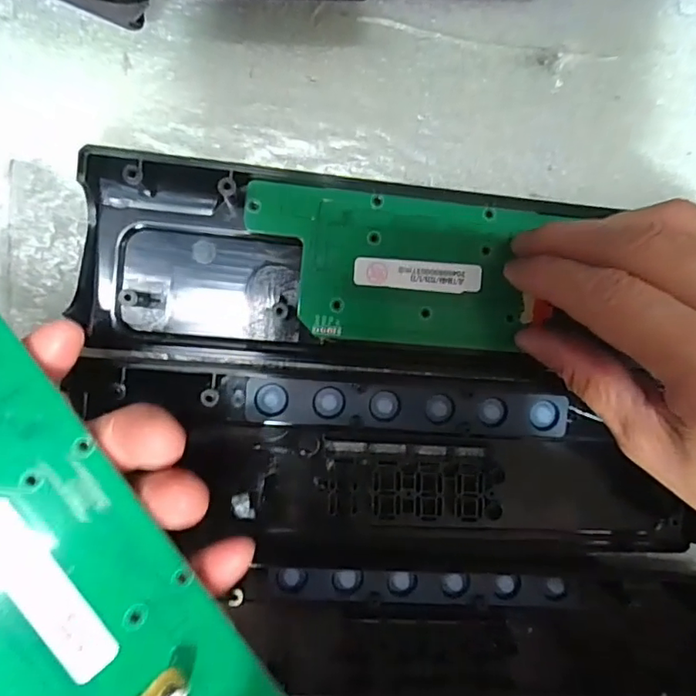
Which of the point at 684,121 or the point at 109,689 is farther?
the point at 684,121

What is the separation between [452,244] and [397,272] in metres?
0.025

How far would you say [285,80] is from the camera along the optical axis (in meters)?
0.208

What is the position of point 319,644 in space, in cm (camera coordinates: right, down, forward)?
(-1.1, 11.8, 22.2)

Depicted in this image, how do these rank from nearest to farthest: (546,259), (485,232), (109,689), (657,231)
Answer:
(109,689) < (657,231) < (546,259) < (485,232)

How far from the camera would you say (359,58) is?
8.28 inches

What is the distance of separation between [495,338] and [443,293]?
0.027m

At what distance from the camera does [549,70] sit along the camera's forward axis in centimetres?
21.8

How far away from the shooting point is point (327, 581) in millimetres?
220

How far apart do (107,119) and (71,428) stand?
0.120 m

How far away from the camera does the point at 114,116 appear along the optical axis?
20.3 centimetres

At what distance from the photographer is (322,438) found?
21.6 cm

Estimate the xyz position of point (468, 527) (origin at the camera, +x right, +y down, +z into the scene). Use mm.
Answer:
(48, 71, 218)

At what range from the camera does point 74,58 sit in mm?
200

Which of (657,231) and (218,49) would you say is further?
(218,49)

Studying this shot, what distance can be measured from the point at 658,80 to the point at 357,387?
17.7 cm

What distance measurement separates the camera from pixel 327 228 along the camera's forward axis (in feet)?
0.665

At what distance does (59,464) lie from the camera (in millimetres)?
146

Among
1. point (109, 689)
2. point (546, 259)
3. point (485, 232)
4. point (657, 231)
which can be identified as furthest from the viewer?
point (485, 232)

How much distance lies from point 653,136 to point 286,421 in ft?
0.626

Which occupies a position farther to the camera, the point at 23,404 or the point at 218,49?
the point at 218,49

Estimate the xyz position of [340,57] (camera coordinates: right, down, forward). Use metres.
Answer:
(-0.003, -0.112, 0.210)

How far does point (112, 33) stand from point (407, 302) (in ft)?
0.479
